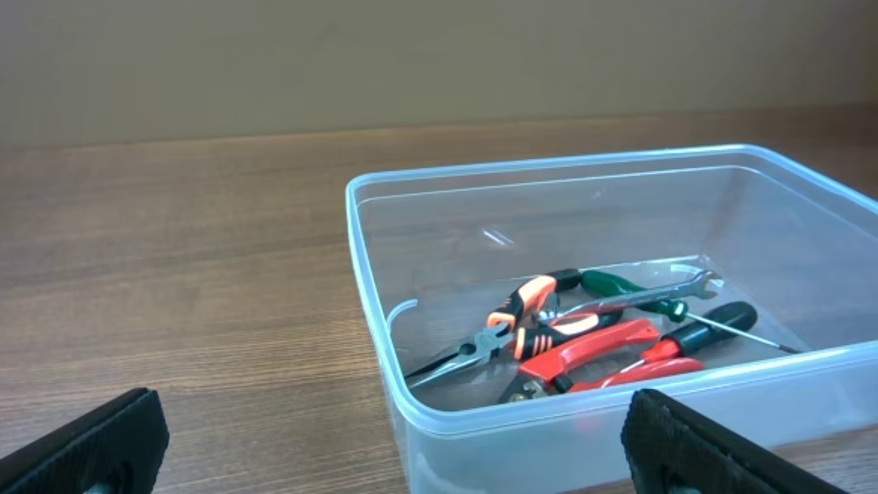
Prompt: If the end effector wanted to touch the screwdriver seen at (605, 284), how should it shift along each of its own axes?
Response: right: 0.153m, down: 0.116m, forward: 0.238m

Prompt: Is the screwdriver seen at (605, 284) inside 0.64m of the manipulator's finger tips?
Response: yes

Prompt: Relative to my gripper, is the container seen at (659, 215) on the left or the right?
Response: right

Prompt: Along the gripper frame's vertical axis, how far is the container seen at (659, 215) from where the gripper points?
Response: down: 0.077m

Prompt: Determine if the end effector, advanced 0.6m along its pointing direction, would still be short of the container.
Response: no

